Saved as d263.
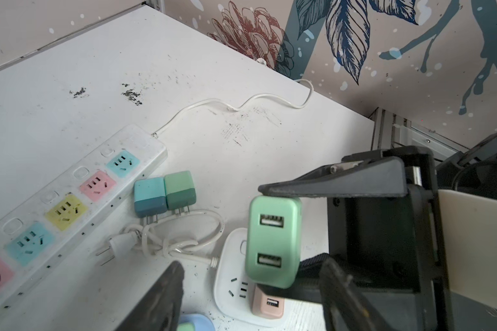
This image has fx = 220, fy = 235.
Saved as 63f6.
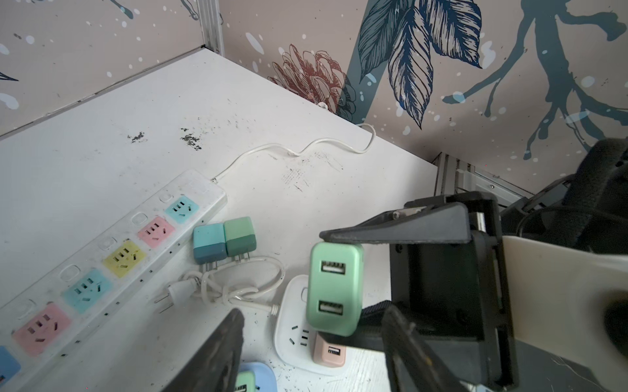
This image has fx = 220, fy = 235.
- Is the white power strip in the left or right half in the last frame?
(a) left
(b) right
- a
